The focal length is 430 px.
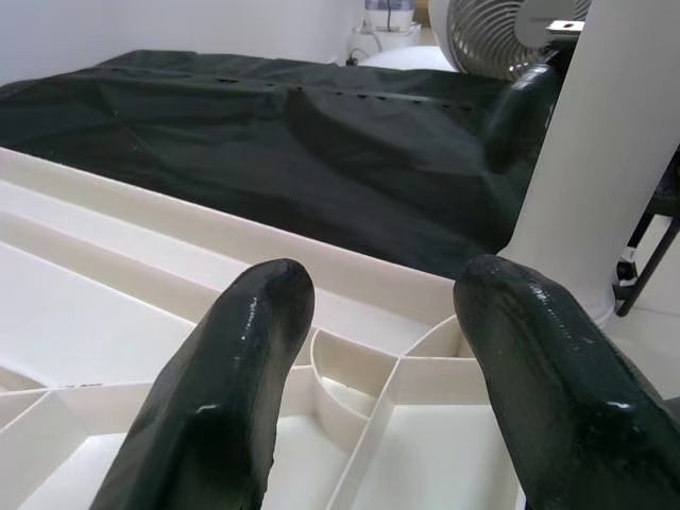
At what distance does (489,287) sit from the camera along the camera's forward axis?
0.079 metres

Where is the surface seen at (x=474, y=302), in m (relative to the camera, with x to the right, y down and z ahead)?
(0.026, 0.010, 0.086)

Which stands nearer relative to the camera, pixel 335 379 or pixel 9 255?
pixel 335 379

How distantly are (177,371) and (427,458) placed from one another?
0.361 feet

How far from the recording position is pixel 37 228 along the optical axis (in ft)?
0.837

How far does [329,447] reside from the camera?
152mm

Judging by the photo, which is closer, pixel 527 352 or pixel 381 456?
pixel 527 352

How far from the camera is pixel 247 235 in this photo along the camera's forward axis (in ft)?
0.743

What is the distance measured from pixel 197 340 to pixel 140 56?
0.615m

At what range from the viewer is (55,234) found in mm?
249

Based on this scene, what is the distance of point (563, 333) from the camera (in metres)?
0.064

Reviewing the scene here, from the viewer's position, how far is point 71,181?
0.931 ft

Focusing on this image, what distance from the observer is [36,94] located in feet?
1.445

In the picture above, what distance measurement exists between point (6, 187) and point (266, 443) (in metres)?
0.329

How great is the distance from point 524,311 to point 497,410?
0.064ft

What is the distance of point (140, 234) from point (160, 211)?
0.019m

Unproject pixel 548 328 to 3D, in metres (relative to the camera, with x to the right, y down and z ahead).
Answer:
(0.031, 0.011, 0.066)

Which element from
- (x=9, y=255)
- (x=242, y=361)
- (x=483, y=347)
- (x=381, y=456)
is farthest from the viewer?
(x=9, y=255)

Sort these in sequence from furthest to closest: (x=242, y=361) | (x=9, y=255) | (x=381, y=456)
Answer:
(x=9, y=255) > (x=381, y=456) > (x=242, y=361)

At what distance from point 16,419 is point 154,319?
2.65 inches

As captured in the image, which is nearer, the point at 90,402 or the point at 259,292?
the point at 259,292

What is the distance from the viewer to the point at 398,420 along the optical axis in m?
0.156

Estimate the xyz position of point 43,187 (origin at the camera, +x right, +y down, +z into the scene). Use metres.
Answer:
(-0.205, -0.045, 0.293)
